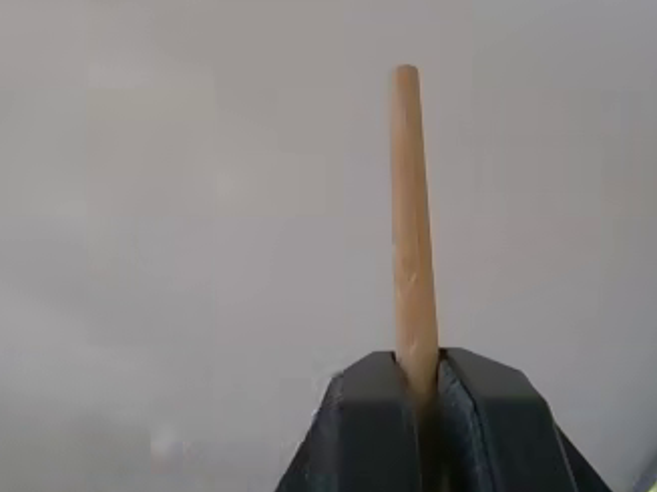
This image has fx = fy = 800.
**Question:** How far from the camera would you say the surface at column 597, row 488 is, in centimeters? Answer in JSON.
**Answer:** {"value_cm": 6.8}

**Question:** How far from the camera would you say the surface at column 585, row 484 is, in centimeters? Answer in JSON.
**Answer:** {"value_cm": 6.9}

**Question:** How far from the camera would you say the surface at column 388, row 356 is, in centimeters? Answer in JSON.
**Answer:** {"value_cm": 9.3}

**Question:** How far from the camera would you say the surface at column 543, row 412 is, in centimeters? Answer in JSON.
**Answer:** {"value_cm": 7.4}

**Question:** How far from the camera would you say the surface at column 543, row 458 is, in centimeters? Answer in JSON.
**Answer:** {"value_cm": 6.9}

